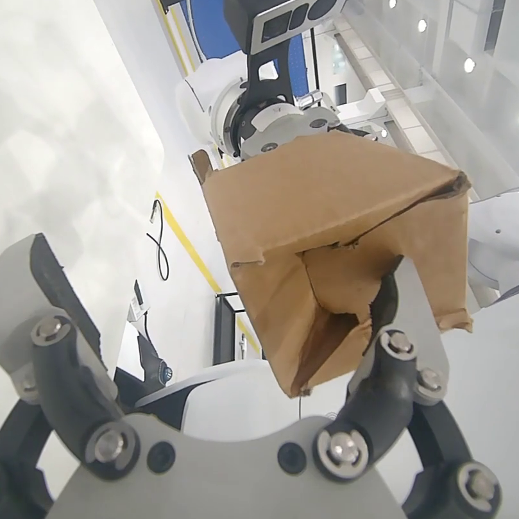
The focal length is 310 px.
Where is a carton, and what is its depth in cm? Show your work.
Location: (337, 204)
Endpoints: (233, 280), (468, 199)
Apparent size = √((468 - 233)² + (280 - 199)²) = 249 px
Actual size ≈ 8.0 cm
Depth = focal length · actual size / apparent size = 310 · 8.0 / 249 = 10.0 cm
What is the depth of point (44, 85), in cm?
31.1
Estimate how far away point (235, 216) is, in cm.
11.8
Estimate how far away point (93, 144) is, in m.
0.382
